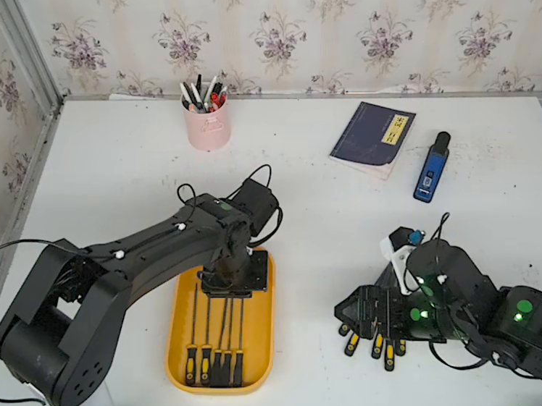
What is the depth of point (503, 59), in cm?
120.5
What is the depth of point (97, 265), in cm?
49.7
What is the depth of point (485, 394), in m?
0.830
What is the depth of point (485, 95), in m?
1.277
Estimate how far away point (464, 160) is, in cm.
111.8
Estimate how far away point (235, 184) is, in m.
0.768
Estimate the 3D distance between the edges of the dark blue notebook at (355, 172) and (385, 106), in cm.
19.4
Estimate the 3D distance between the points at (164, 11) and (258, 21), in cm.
19.7
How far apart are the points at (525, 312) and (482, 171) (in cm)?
58.3
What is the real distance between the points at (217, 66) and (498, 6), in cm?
61.9
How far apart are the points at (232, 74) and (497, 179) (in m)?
0.624
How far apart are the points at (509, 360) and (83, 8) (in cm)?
97.5
